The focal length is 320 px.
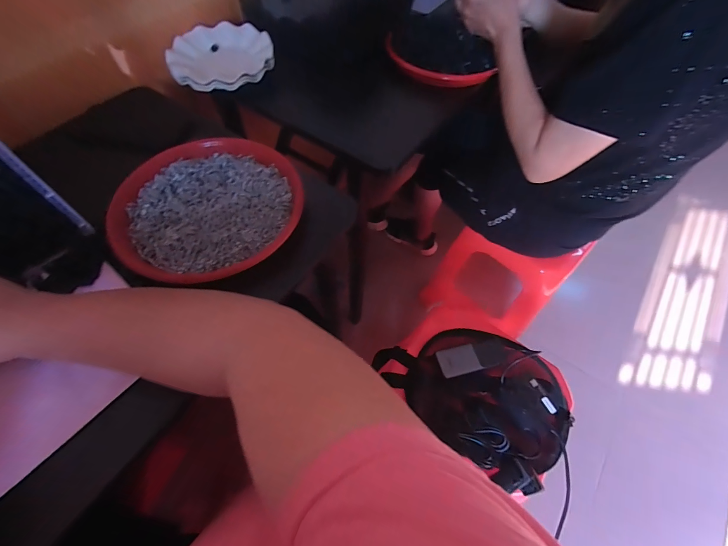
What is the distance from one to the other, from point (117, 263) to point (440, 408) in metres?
0.526

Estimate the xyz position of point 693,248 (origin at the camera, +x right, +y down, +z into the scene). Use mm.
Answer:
(1398, -104, 1348)

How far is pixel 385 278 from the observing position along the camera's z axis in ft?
4.334

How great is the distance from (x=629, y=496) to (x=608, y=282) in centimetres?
77.1

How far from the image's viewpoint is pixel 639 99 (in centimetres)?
37.5

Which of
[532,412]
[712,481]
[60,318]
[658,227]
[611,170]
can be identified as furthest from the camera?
[658,227]

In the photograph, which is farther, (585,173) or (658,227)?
(658,227)

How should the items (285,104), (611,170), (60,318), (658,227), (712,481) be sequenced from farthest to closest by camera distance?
(658,227)
(712,481)
(285,104)
(611,170)
(60,318)

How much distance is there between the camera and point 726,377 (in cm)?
107.6

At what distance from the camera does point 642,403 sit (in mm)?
1041

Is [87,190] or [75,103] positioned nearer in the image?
[87,190]

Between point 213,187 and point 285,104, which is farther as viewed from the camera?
point 285,104

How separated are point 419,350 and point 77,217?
563 millimetres

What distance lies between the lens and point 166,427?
1.040ft

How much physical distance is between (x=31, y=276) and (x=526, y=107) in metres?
0.708

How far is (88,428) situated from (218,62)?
23.74 inches

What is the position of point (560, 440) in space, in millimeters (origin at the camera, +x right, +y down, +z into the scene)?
(336, 287, 544)

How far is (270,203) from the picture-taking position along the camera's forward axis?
427 mm

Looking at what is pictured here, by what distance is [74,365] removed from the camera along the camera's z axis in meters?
0.307

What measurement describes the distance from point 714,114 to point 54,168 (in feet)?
2.994

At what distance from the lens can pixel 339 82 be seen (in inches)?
26.29

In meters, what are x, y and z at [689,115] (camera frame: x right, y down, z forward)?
(0.399, -0.193, 0.391)

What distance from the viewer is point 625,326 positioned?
119.6 cm
